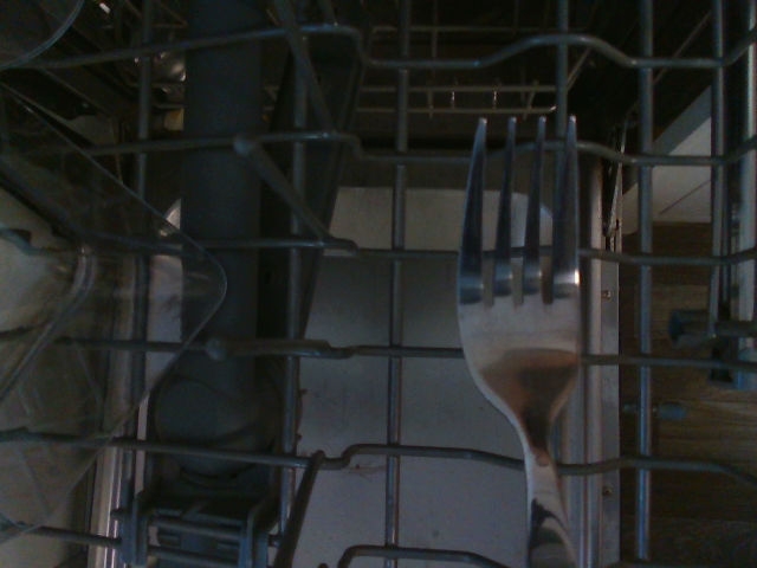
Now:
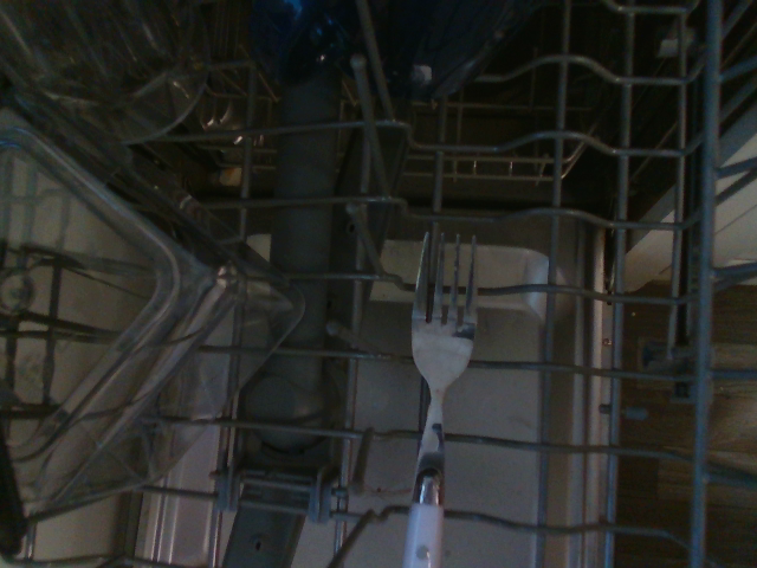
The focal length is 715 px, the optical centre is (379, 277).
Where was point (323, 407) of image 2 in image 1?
[258, 420]
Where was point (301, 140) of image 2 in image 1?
[213, 55]
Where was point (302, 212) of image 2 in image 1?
[219, 156]
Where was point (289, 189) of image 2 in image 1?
[200, 126]
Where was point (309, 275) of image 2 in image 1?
[230, 242]
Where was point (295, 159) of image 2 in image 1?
[206, 82]
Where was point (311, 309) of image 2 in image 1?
[236, 289]
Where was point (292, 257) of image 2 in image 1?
[208, 219]
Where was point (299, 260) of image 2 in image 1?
[218, 223]
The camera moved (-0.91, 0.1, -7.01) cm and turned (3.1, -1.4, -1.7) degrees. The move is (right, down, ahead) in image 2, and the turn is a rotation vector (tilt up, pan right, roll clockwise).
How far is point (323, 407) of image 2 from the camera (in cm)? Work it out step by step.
Match in image 1: (258, 420)
Lens distortion: small
Corrected for the turn = (258, 420) rotated by (-3.1, 1.4, 1.7) degrees = (270, 457)
Parallax in x = 270 - 323 = -53 px
Pixels from centre = 270 - 379 = -109 px
Depth = (focal length * move right - pixels from centre * move ahead) / parallax = (715 * (-0.91) - (-109) * (-7.01)) / (-53) = (-650.65 - 764.09) / (-53) = -1414.74 / (-53) = 26.7 cm
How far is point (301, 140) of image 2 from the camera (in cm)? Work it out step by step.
Match in image 1: (213, 55)
Lens distortion: small
Corrected for the turn = (213, 55) rotated by (-3.1, 1.4, 1.7) degrees = (240, 93)
Parallax in x = 240 - 301 = -61 px
Pixels from centre = 240 - 379 = -139 px
Depth = (focal length * move right - pixels from centre * move ahead) / parallax = (715 * (-0.91) - (-139) * (-7.01)) / (-61) = (-650.65 - 974.39) / (-61) = -1625.04 / (-61) = 26.6 cm
